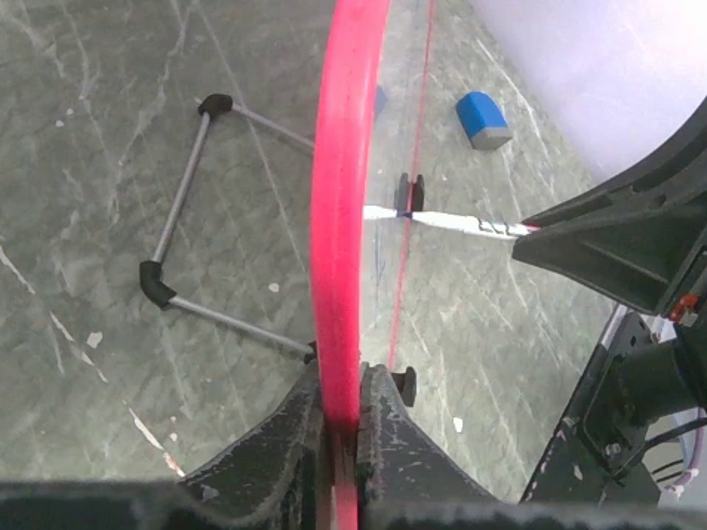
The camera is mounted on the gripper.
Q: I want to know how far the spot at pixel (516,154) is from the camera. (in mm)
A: 649
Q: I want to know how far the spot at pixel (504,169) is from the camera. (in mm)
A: 618
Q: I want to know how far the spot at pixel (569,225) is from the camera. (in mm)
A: 321
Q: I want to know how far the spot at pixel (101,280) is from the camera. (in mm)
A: 322
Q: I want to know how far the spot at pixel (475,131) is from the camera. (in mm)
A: 596
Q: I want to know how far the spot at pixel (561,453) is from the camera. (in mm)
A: 484
